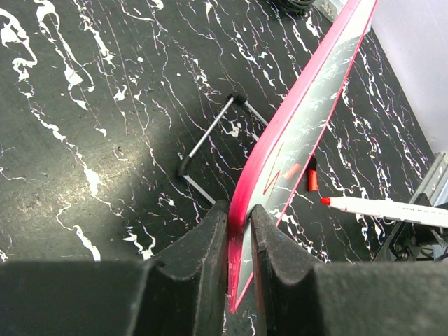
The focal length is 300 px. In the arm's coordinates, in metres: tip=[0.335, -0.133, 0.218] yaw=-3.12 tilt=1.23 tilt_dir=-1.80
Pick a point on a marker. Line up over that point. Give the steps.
Marker: pixel (386, 209)
Where the gripper would land: (126, 232)
Offset right in the image ≈ 0.072 m
Offset up in the image ≈ 0.000 m
Image right, in the arm's axes = (cos(yaw), sin(yaw)) = (cos(-3.12), sin(-3.12)) = (-1.000, -0.022)
Image up, in the arm's axes = (-sin(yaw), cos(yaw)) = (0.022, -1.000)
Move = offset right × image right + offset up × image up = 0.072 × (-1.000, -0.022) + 0.000 × (0.022, -1.000) = (-0.072, -0.002) m
Goal = tip + move = (0.335, -0.133) + (-0.072, -0.002) = (0.263, -0.135) m
Distance to move = √((-0.072)² + (-0.002)²) = 0.072 m
Lined up to begin with (within 0.02 m)? 0.072 ≥ 0.02, so no
